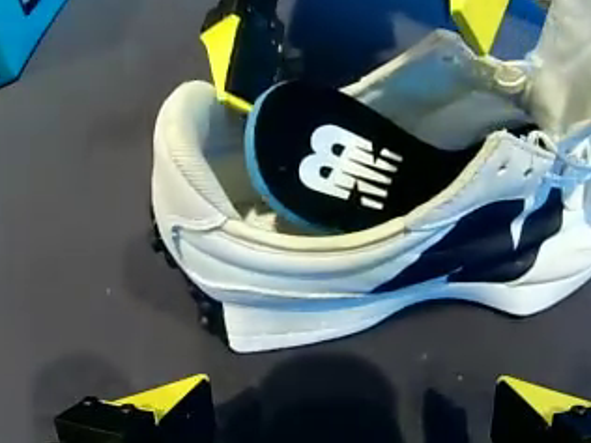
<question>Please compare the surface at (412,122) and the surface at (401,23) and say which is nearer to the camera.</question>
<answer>Looks like the surface at (412,122).</answer>
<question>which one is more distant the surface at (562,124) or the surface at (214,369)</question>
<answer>The farther one is the surface at (214,369).</answer>
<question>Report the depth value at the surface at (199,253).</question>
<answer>Around 5.4 inches.</answer>
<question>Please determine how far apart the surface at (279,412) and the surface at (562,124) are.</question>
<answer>I get 7.1 inches.</answer>
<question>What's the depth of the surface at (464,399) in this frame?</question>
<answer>6.8 inches.</answer>
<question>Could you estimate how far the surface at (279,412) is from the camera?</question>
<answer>That's 7.0 inches.</answer>
